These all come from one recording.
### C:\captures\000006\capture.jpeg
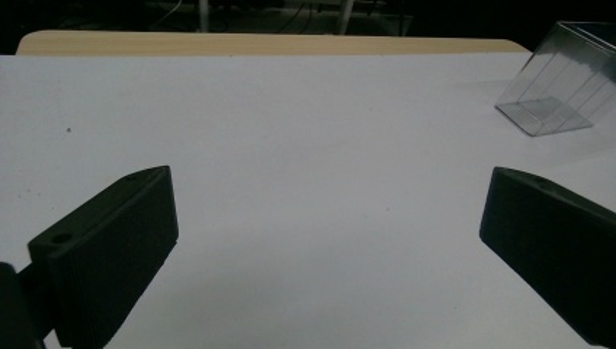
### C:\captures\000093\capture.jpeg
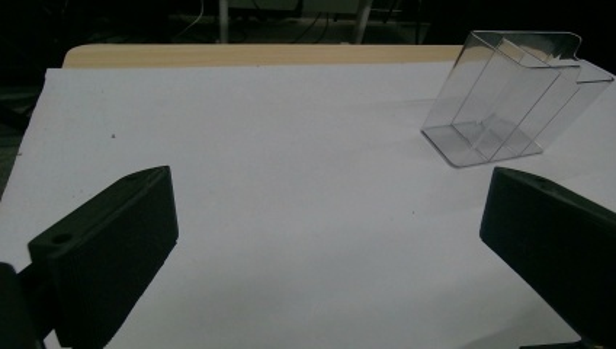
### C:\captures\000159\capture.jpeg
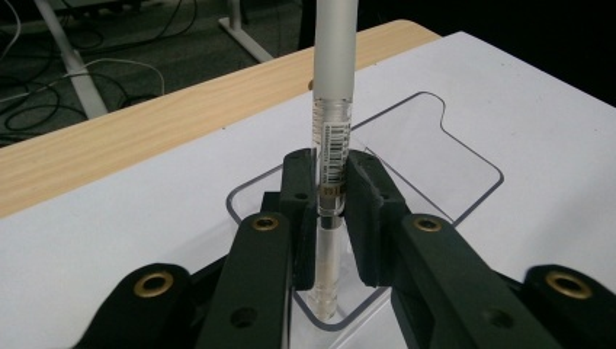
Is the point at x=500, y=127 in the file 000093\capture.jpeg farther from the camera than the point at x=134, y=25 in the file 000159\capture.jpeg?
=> no
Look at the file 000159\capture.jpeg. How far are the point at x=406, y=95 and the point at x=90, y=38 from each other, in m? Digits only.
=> 1.698
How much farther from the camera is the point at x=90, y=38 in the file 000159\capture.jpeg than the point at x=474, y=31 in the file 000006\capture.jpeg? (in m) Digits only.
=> 0.361
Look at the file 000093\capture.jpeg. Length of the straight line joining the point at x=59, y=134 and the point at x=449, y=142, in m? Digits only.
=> 0.325
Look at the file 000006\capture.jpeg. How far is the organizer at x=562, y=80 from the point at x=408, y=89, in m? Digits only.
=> 0.149
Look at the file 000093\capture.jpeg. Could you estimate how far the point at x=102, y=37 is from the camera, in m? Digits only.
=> 1.509
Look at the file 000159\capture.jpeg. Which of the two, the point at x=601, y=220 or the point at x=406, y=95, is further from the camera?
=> point at x=406, y=95
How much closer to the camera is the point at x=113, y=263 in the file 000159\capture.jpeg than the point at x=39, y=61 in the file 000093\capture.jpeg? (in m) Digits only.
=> 0.953
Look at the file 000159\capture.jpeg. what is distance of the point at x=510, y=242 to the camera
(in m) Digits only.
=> 0.237
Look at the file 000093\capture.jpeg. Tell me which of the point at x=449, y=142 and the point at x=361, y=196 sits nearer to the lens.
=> point at x=361, y=196
